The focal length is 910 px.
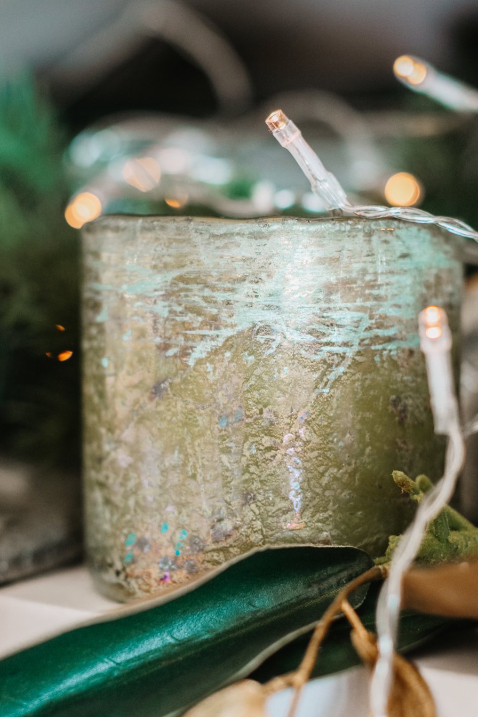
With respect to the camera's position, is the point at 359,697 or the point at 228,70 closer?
the point at 359,697

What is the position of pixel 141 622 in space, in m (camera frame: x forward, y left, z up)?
(0.24, 0.03, -0.07)

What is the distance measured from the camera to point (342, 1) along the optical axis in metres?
0.56

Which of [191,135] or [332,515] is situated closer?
[332,515]

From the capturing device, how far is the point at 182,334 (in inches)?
10.6

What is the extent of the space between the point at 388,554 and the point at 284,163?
395mm

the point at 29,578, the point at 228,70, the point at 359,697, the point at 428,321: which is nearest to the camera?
the point at 428,321

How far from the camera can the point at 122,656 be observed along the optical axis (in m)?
0.24

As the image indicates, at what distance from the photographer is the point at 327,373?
0.27 metres

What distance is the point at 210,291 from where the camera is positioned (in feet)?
0.87

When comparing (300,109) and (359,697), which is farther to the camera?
(300,109)

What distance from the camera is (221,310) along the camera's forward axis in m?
0.27

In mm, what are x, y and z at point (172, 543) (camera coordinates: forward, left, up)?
(277, 20, -57)

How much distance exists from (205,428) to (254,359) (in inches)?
1.0

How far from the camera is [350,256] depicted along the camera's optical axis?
0.26 metres

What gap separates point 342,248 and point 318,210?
0.14m

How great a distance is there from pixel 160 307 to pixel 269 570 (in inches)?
3.3

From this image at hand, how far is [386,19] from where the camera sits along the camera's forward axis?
551 mm

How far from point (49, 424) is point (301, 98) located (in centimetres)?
28

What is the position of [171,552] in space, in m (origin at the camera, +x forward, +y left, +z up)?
(0.28, 0.02, -0.06)

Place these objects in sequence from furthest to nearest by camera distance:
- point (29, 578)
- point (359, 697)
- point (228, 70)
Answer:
point (228, 70) > point (29, 578) > point (359, 697)

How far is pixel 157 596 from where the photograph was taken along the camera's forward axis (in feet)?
0.76

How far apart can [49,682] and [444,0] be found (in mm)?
447
